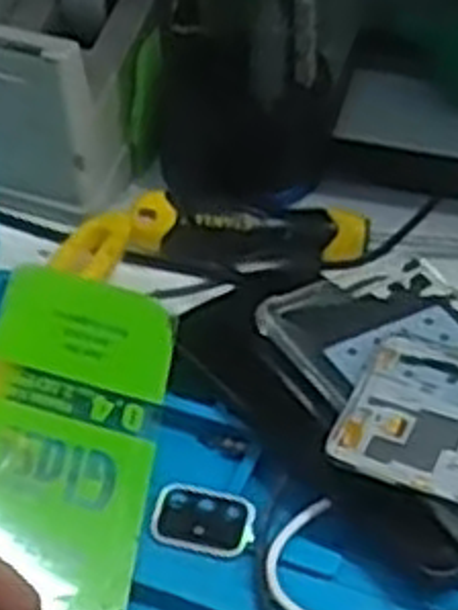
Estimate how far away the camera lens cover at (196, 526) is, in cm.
43.8
